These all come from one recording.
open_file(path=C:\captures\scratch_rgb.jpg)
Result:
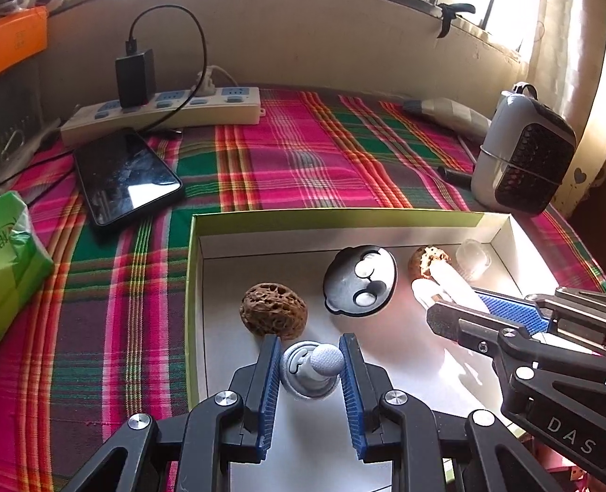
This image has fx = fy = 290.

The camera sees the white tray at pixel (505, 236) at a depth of 20.4 centimeters.
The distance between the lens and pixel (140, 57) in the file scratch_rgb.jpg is 23.3 centimeters.
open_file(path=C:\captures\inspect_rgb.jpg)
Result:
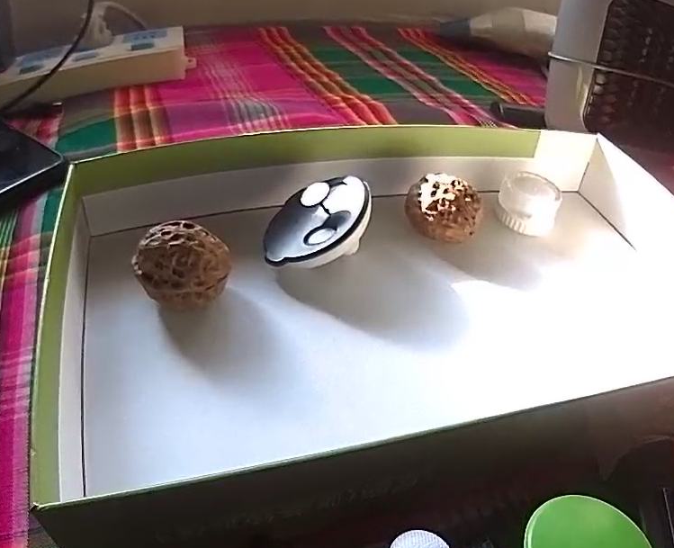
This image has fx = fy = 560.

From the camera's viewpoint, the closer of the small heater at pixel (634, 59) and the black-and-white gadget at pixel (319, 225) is the black-and-white gadget.
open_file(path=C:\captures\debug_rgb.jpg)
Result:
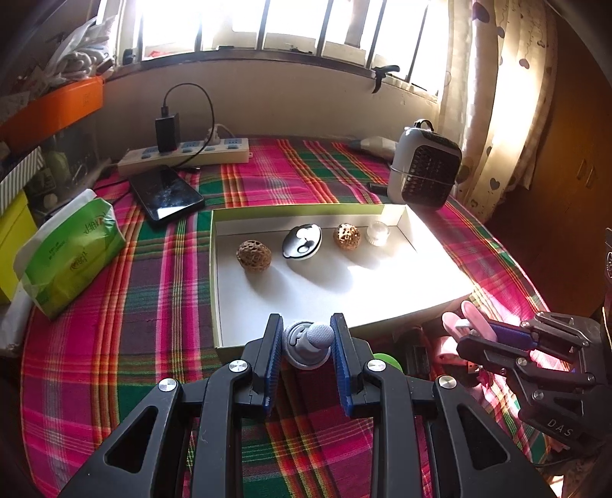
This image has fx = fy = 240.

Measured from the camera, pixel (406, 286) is 23.5 centimeters away.
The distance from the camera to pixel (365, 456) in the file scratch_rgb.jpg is 6.1 centimeters.
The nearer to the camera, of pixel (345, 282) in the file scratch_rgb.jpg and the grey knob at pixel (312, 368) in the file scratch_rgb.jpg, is the grey knob at pixel (312, 368) in the file scratch_rgb.jpg.
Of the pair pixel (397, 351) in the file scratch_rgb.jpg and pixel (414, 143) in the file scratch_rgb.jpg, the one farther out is pixel (414, 143) in the file scratch_rgb.jpg.
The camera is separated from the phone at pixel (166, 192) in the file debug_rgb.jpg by 27.6 centimeters.
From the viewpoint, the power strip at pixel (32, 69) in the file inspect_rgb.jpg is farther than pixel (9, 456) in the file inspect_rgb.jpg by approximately 20.9 centimeters.
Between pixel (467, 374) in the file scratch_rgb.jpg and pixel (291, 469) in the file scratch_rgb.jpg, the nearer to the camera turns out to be pixel (291, 469) in the file scratch_rgb.jpg.
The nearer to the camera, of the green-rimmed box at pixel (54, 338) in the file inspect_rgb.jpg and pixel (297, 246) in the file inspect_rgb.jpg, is the green-rimmed box at pixel (54, 338) in the file inspect_rgb.jpg.
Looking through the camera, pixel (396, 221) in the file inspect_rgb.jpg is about 23.0 centimeters away.
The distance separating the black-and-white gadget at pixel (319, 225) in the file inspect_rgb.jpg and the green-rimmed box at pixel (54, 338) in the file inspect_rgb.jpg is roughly 9.6 centimeters.
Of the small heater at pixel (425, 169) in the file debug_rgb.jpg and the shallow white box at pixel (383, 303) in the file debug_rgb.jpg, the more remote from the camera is the small heater.
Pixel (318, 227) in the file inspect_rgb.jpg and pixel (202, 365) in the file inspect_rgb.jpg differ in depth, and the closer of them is pixel (202, 365) in the file inspect_rgb.jpg.
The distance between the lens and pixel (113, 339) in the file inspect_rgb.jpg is 16.8 centimeters.
